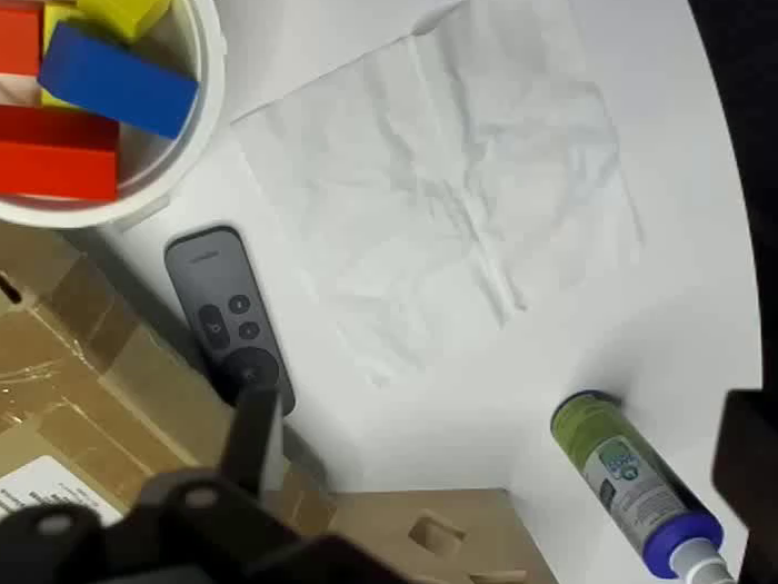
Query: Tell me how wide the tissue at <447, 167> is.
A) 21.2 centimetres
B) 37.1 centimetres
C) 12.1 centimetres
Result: A
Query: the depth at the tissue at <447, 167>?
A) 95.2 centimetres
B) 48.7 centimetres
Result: B
